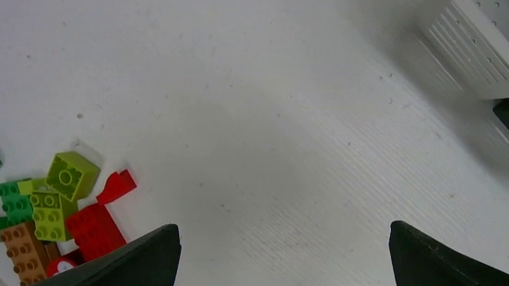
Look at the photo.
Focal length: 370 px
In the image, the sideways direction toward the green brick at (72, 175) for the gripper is left.
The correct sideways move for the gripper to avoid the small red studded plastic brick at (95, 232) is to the right.
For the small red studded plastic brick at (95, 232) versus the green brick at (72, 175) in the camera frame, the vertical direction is down.
